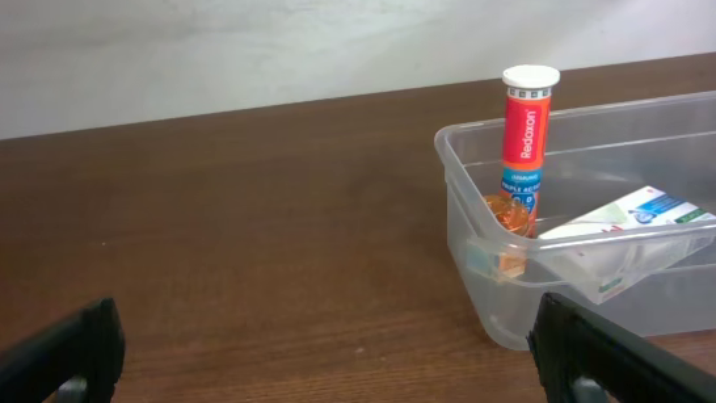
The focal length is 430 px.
Input: How far ahead, along the approach direction, is the container at (666, 142) from the gripper fingers?
Output: 23 cm
Input: Estimate how far the container at (666, 142) sits to the left or right of the gripper tips.
Output: Right 26 cm
